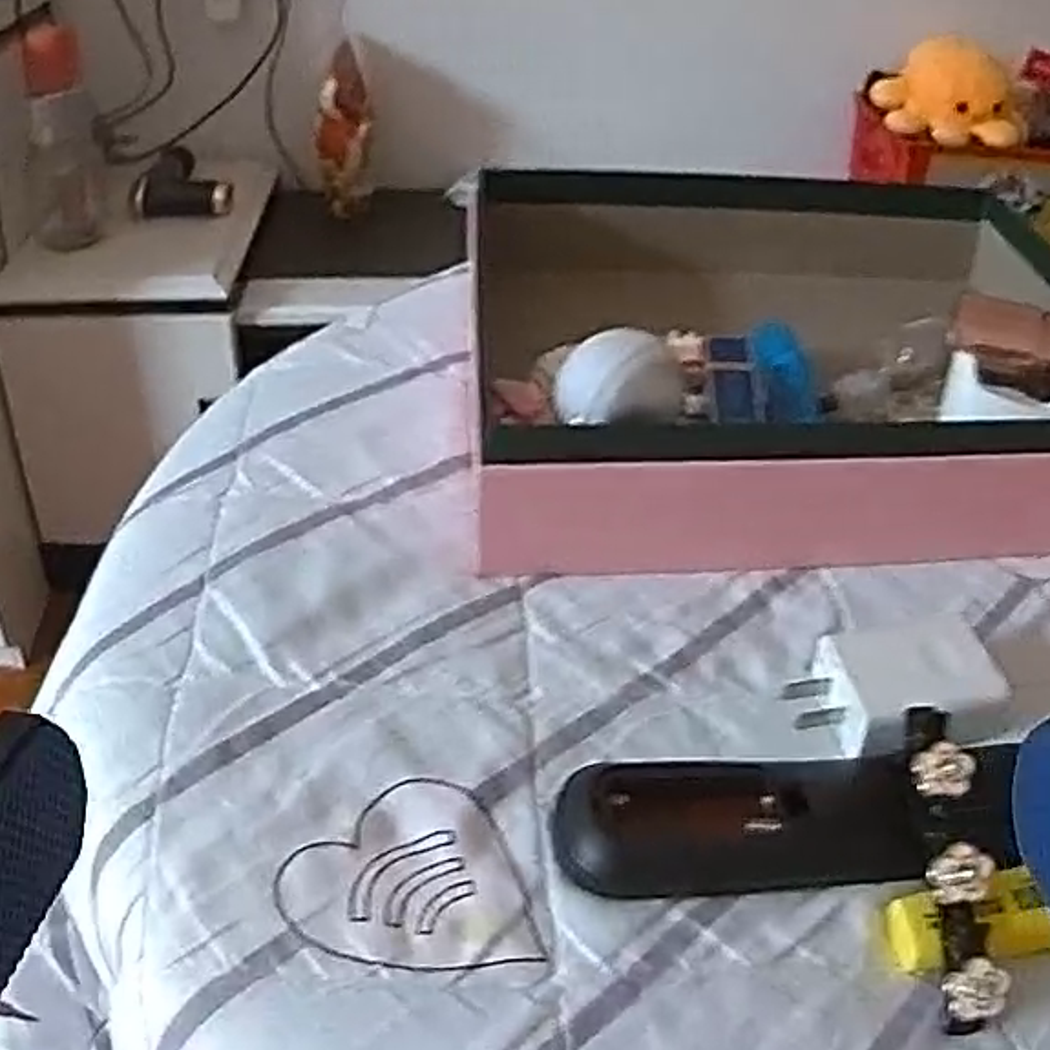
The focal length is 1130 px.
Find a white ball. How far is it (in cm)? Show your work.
Pixel: (621, 377)
Edges: (555, 378), (682, 372)
Apparent span = sqrt((682 - 555)^2 + (378 - 372)^2) = 127 px
Actual span: about 4.4 cm
Distance = focal length * actual span / apparent span = 1130 * 4.4 / 127 = 39.1 cm
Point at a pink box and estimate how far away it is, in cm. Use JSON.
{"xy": [581, 254], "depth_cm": 56.5}
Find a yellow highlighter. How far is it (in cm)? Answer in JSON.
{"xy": [906, 930], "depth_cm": 24.7}
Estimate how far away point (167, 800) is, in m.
0.284
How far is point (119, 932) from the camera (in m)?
0.258
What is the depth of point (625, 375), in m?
0.372
